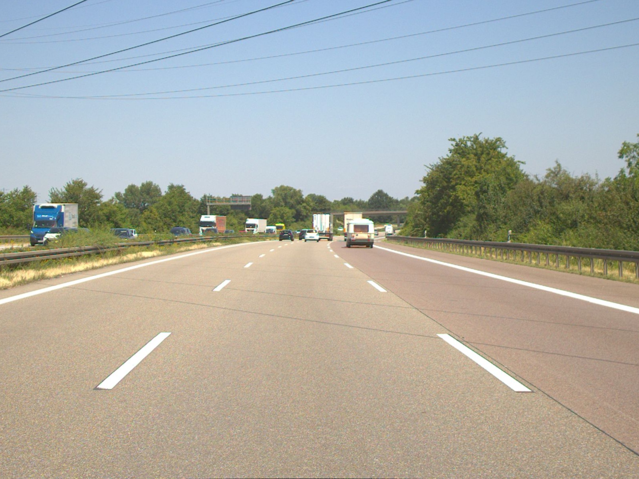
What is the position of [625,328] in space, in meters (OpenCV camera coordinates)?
(4.49, 1.30, 20.14)

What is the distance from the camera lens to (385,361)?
1514cm

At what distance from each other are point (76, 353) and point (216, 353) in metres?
1.63

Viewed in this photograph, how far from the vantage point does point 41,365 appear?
47.9 ft

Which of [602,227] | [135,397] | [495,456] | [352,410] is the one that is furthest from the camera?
[602,227]

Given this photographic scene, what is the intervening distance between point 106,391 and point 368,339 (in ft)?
20.7

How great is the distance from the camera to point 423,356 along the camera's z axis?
51.8 ft

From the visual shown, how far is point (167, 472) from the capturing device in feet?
27.4

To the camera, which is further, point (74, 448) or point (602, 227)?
point (602, 227)

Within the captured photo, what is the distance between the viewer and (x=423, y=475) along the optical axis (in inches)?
329

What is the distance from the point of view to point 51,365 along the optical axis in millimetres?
14592

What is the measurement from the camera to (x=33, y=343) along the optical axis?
17.3 meters

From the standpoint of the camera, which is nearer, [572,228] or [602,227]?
[602,227]

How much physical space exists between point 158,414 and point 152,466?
89.5 inches

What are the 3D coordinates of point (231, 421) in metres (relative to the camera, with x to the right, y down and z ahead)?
(-0.68, 1.40, 10.62)

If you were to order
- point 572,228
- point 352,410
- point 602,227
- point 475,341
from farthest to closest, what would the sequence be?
point 572,228
point 602,227
point 475,341
point 352,410

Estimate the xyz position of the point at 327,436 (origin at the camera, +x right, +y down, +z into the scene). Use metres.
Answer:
(0.06, 1.41, 9.83)

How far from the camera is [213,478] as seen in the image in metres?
8.30

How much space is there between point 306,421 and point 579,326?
10.4 m

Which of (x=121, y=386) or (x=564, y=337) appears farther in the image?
(x=564, y=337)

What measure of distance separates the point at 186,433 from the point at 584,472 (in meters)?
3.10

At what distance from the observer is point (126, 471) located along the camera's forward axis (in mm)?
8589

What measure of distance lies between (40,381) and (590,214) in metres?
55.4
